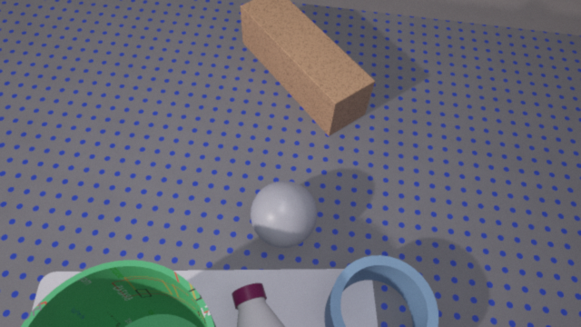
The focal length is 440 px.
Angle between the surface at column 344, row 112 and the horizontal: 90°
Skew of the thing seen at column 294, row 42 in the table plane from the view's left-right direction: 54°
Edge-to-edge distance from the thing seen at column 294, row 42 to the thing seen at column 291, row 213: 9.7 cm
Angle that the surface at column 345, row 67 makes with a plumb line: 90°
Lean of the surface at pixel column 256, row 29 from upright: 1°
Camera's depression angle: 59°
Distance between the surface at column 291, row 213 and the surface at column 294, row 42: 22.3 cm
